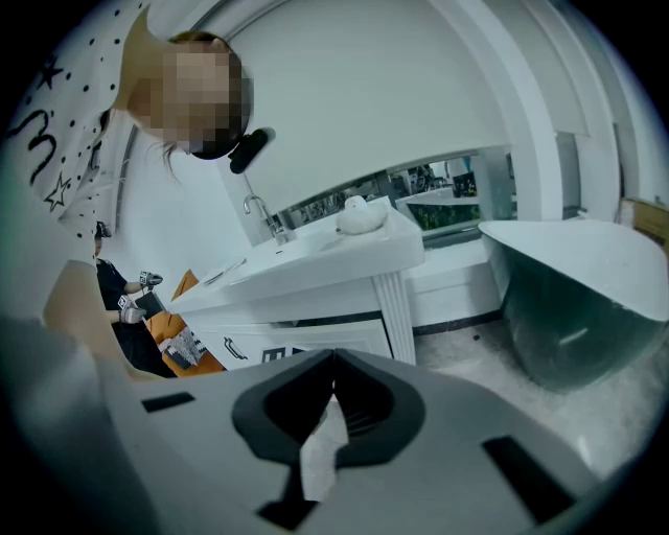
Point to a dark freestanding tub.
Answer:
(575, 293)

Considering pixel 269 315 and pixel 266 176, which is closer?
pixel 269 315

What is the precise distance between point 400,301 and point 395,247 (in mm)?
115

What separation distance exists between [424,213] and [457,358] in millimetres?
1186

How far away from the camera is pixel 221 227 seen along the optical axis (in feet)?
2.680

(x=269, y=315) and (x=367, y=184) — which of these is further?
(x=367, y=184)

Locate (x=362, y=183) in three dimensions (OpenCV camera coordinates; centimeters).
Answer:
(14.7, -49.7, 82.1)

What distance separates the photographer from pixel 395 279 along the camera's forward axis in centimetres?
23.6

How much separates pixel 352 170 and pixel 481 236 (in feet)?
2.803

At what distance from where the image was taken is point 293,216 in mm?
1132

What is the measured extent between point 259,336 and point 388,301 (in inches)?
14.90

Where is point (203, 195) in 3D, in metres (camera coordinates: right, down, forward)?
(-0.811, -0.460, 0.742)

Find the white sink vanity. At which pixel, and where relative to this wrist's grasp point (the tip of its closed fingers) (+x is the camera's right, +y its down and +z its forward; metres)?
[315,262], offset (-0.022, -0.064, 0.107)

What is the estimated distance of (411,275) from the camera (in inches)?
29.02

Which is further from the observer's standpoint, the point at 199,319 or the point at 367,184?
the point at 367,184

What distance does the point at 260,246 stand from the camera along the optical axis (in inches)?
31.73

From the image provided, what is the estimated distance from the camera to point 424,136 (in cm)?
53.7

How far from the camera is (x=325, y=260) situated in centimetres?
20.9

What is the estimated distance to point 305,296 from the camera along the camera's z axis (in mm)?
293
